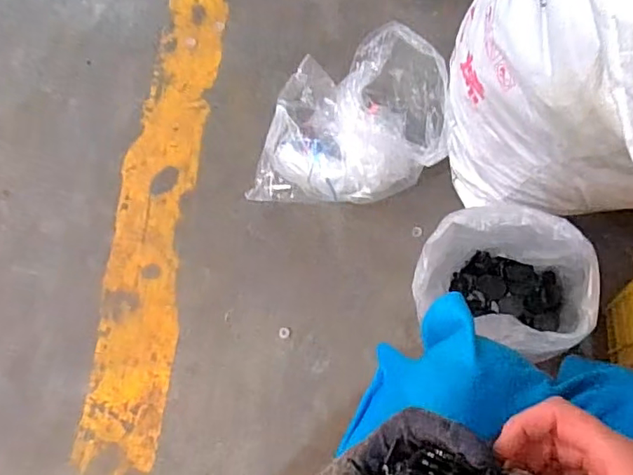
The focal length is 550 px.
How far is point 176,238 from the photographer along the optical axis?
3.226 ft

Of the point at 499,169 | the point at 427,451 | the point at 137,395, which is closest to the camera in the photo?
the point at 427,451

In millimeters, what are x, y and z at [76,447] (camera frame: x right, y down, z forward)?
(-371, 326, 896)

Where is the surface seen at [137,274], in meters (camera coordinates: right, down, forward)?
(-0.303, 0.063, 0.962)

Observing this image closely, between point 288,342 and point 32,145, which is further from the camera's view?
point 32,145

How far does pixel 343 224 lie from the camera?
971 mm

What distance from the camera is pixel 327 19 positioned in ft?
3.55

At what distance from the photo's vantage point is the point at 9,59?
44.50 inches

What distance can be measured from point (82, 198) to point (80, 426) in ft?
1.33

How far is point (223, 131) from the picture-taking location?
40.55 inches

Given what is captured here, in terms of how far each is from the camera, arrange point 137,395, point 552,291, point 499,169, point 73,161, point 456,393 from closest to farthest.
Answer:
1. point 456,393
2. point 499,169
3. point 552,291
4. point 137,395
5. point 73,161

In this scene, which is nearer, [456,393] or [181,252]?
[456,393]

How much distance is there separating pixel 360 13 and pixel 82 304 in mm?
754

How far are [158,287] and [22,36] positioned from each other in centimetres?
61.0

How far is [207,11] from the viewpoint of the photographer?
3.667 ft

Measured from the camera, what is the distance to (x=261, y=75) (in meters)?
1.05

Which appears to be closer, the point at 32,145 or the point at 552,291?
the point at 552,291

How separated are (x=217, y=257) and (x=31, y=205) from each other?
1.249ft

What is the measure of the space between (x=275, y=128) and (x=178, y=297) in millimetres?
331

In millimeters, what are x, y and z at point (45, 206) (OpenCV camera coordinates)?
(-499, -58, 1057)

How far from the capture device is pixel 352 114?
83.7 centimetres

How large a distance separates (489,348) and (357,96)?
1.653ft

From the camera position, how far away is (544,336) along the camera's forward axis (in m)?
0.56
